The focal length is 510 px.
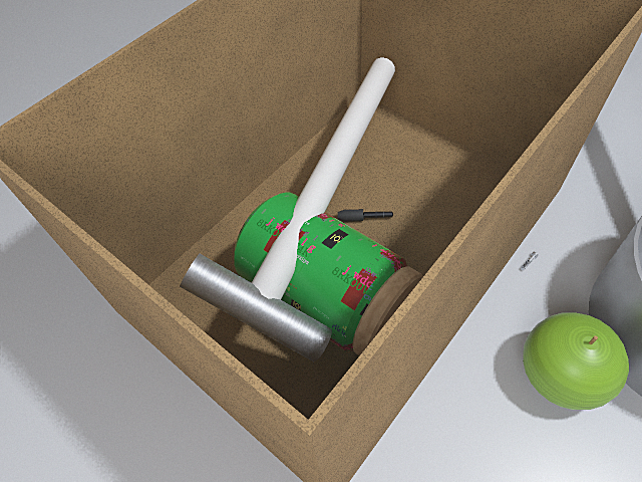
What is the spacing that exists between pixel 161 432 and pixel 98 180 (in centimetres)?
20.7

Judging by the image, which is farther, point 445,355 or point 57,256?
point 57,256

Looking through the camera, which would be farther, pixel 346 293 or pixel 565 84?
pixel 565 84

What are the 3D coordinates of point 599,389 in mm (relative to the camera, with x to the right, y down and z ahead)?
(198, 105, 362)

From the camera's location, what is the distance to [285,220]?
15.79 inches

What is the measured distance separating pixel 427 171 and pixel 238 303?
290 mm

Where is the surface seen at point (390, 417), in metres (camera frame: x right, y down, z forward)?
(0.052, 0.132, 0.382)

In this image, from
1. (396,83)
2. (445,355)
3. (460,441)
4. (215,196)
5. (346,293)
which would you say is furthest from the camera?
(396,83)

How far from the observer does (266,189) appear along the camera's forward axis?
1.805 ft

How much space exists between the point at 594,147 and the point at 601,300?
21.5cm

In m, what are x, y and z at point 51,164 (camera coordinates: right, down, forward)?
(-0.180, -0.051, 0.341)

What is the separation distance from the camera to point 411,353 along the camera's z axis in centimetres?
29.9

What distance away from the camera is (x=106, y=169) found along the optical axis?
1.245ft

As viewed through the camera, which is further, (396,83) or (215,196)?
(396,83)

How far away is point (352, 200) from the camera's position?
535mm

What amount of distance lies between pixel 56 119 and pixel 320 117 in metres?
0.311

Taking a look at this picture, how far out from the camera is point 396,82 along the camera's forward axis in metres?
0.574

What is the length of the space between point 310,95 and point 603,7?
10.84 inches

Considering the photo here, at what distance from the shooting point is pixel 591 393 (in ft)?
1.192

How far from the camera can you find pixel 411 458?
0.394 m

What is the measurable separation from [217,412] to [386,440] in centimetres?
14.0

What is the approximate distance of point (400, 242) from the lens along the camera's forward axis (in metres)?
0.502

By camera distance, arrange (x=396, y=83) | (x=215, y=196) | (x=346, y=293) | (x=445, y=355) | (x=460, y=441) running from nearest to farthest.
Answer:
1. (x=346, y=293)
2. (x=460, y=441)
3. (x=445, y=355)
4. (x=215, y=196)
5. (x=396, y=83)
